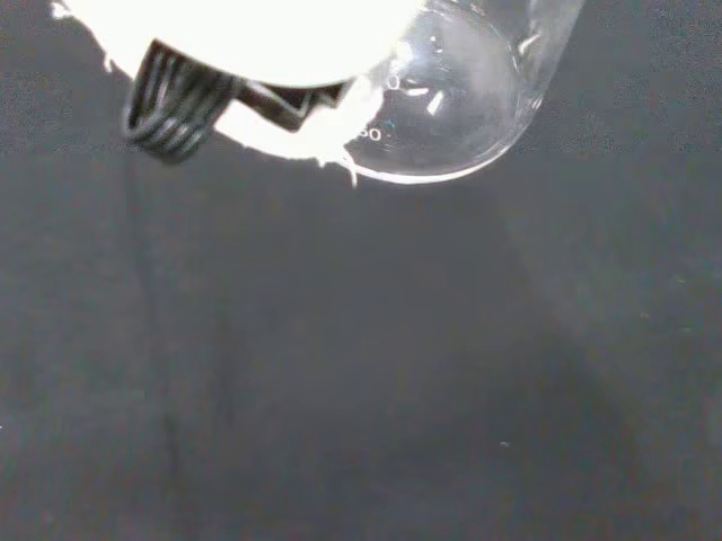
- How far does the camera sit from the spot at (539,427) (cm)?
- 26 cm or so.
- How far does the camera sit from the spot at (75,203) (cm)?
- 29 cm or so.
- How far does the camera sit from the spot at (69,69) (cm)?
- 34 cm or so.
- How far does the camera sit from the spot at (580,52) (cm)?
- 38 cm or so.
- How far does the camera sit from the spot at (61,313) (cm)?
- 27 cm or so.
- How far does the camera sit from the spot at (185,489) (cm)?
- 24 cm or so.
